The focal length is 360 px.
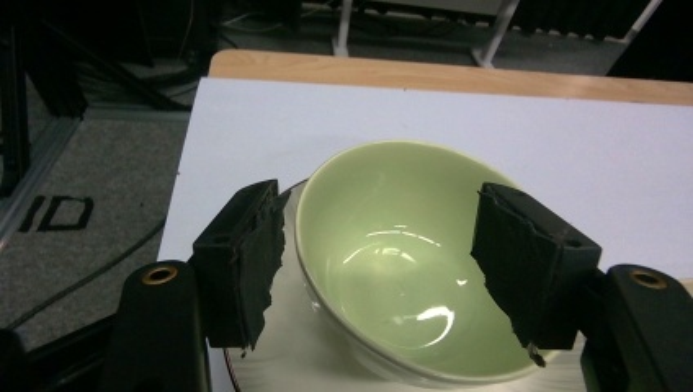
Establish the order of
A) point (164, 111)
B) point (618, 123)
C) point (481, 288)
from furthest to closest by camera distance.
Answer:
1. point (164, 111)
2. point (618, 123)
3. point (481, 288)

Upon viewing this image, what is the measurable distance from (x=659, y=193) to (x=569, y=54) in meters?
2.294

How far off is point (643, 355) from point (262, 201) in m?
0.078

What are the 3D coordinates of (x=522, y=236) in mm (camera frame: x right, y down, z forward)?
(40, 9, 81)

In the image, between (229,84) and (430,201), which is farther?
(229,84)

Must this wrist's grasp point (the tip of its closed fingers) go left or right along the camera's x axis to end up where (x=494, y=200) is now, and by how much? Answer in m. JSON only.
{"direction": "right", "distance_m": 0.029}

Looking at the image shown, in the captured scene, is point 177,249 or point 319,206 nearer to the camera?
point 319,206

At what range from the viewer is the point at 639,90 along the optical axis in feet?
1.645

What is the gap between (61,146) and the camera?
3.480 ft

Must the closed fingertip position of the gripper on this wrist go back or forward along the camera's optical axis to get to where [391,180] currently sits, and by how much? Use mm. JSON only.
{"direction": "forward", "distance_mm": 85}

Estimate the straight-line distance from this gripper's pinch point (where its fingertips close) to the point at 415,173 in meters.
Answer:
0.092

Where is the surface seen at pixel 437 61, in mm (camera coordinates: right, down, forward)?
(444, -665, 1738)

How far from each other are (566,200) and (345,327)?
0.254 metres

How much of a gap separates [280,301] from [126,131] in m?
1.201

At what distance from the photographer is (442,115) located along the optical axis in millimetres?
347

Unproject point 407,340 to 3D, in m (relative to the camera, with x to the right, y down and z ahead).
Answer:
(0.032, 0.076, 0.187)

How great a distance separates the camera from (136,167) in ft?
3.460

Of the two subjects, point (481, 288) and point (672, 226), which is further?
point (672, 226)

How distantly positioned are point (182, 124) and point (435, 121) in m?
1.093

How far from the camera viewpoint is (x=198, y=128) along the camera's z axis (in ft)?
0.930

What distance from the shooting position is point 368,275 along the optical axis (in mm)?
209

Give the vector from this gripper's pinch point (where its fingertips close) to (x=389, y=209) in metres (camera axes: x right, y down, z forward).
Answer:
(0.016, 0.000, 0.095)

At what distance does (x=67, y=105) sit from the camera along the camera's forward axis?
1.110 metres

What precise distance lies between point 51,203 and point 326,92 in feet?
3.184

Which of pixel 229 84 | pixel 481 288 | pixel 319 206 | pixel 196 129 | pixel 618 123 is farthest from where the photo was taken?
pixel 618 123

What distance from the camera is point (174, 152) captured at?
43.98 inches

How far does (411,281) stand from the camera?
0.212m
